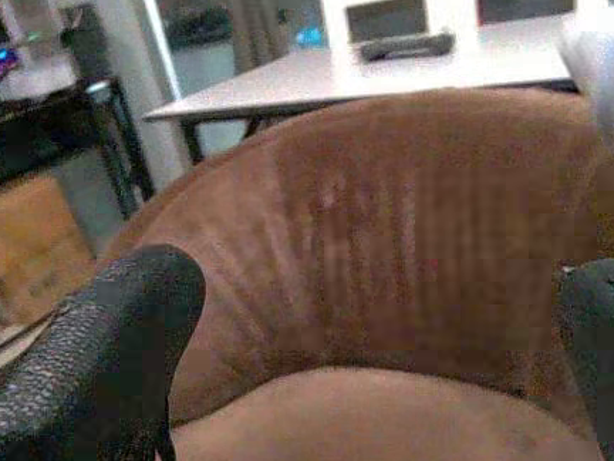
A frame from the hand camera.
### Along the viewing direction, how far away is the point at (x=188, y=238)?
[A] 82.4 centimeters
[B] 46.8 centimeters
A

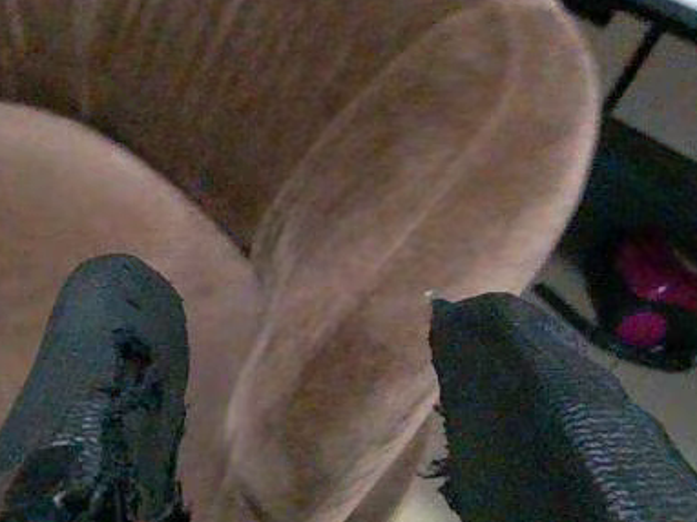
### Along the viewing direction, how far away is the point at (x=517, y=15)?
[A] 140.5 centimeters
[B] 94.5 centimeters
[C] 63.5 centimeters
C

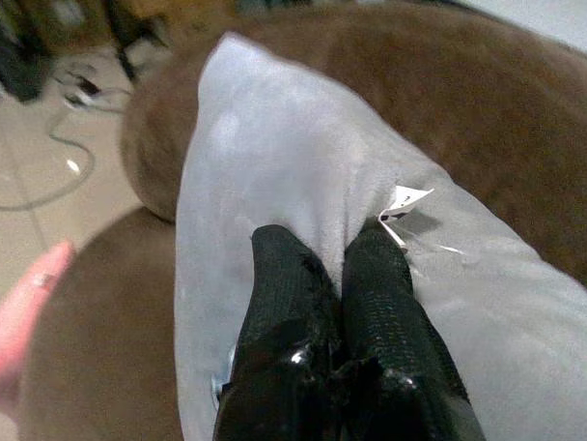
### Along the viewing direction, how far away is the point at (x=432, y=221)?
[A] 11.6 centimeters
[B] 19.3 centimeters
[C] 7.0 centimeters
A

